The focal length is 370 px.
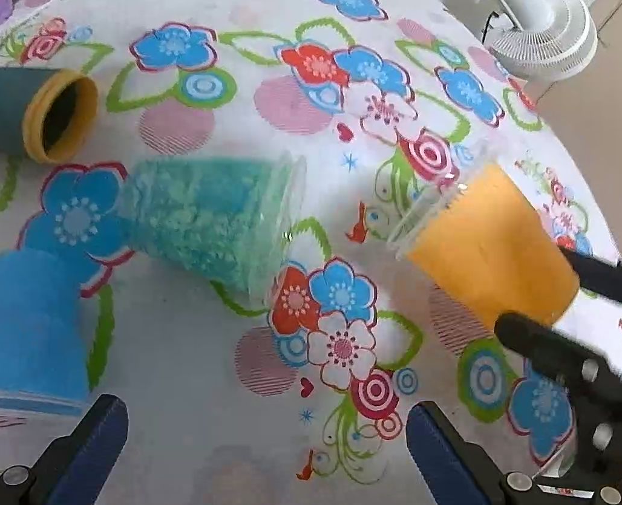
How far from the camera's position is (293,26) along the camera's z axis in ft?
1.038

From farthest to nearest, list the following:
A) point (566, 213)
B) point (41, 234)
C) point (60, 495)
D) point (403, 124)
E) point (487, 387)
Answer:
point (566, 213)
point (403, 124)
point (487, 387)
point (41, 234)
point (60, 495)

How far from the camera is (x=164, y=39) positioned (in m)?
0.274

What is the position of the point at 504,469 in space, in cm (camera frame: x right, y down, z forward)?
(14.1, 14.3, 20.0)

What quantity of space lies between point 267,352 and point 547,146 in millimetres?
378

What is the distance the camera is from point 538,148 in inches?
13.41

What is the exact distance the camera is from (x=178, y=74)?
259 millimetres

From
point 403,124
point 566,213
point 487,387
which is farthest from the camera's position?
point 566,213

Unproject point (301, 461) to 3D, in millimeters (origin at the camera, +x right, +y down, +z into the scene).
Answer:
(-3, 110, 176)

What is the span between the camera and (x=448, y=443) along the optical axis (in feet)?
0.281

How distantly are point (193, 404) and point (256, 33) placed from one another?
1.017 ft

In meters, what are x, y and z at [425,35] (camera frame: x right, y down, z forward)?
(0.140, -0.257, 0.371)

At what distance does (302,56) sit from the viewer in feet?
0.977

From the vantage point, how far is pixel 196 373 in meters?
0.181

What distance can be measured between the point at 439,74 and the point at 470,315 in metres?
0.251

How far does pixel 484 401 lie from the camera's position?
0.704 feet

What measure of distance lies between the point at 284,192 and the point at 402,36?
31.8 cm

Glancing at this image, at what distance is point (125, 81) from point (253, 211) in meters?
0.197

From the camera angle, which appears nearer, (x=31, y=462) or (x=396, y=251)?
(x=31, y=462)

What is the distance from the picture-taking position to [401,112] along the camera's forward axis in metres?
0.295

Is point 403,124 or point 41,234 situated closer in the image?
point 41,234

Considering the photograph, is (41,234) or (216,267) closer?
(216,267)

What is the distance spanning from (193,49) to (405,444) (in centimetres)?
33.6
